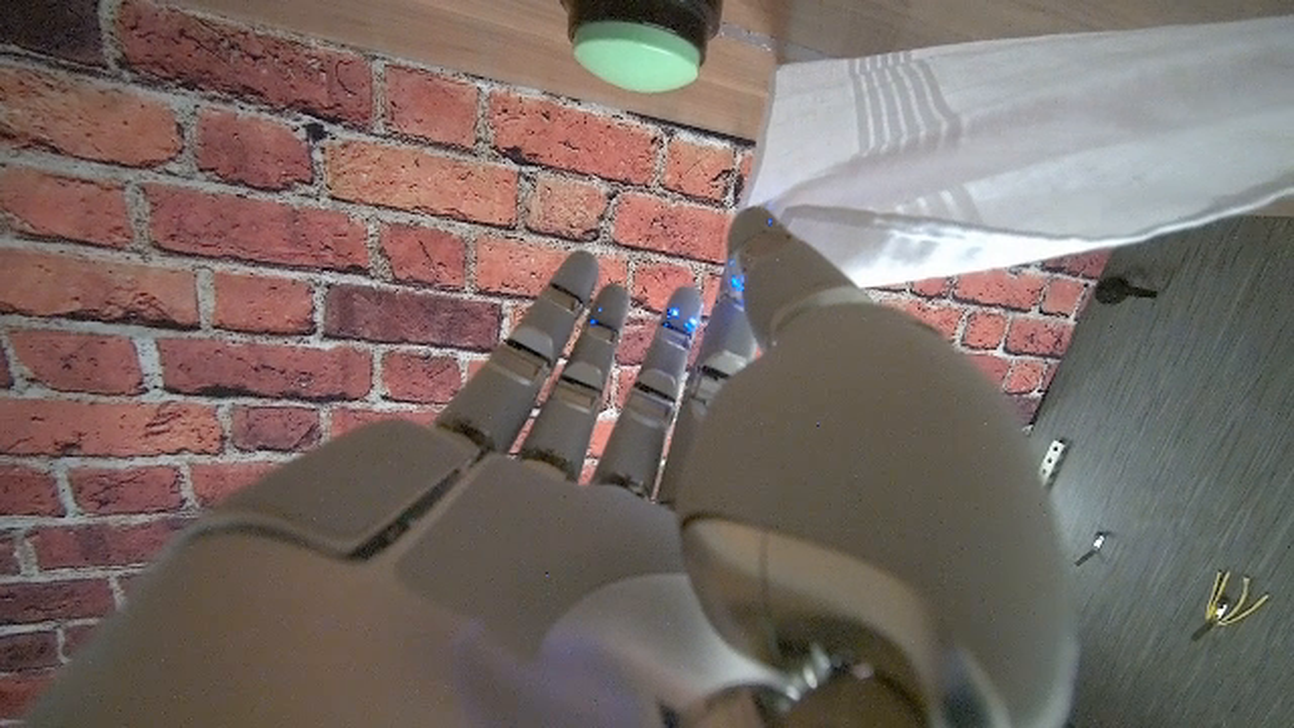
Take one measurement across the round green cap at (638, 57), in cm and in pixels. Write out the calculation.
Real size ≈ 6.6 cm
Edges: (577, 52), (700, 63)
Apparent size = sqrt((700 - 577)^2 + (63 - 52)^2) = 123 px
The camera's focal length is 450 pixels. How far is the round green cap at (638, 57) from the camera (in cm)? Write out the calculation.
Distance from the camera = focal length * real size / apparent size = 450 * 6.6 / 123 = 24.1 cm
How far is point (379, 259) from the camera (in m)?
0.486
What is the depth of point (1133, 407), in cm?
144.8
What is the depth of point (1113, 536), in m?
1.477
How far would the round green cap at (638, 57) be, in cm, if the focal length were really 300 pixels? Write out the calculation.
Distance from the camera = focal length * real size / apparent size = 300 * 6.6 / 123 = 16.1 cm
